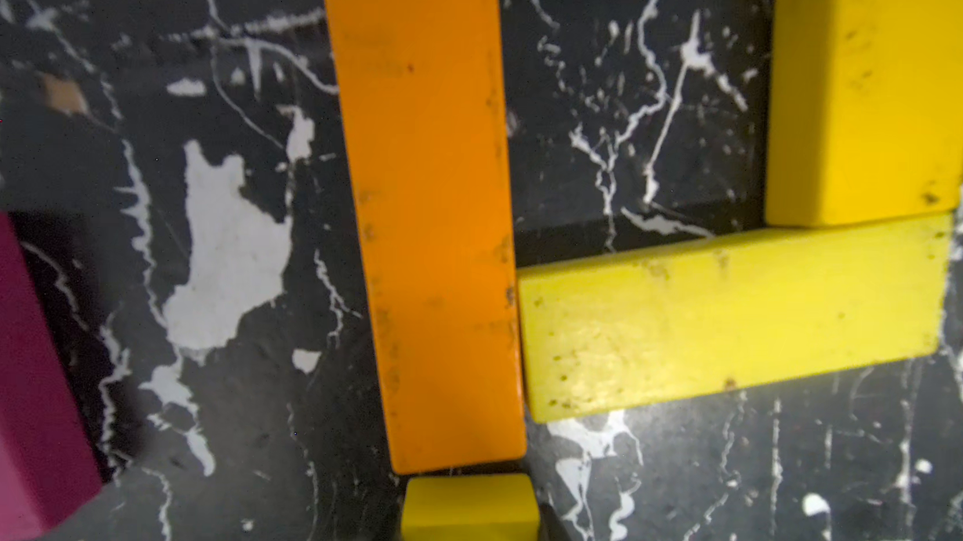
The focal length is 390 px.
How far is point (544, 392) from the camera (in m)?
0.079
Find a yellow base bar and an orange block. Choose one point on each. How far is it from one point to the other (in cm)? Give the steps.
Yellow base bar: pixel (472, 519), depth ≈ 8.0 cm
Orange block: pixel (414, 28), depth ≈ 6.4 cm
Offset in the image plane ≈ 8.5 cm
Depth offset = 8.0 − 6.4 = 1.6 cm
Distance = √(offset in the image plane² + depth offset²) = √(8.5² + 1.6²) = 8.6 cm
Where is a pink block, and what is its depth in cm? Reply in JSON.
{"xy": [15, 472], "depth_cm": 7.4}
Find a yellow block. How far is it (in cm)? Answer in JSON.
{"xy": [878, 33], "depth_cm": 6.7}
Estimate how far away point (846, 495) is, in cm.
10.6
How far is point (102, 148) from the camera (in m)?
0.077
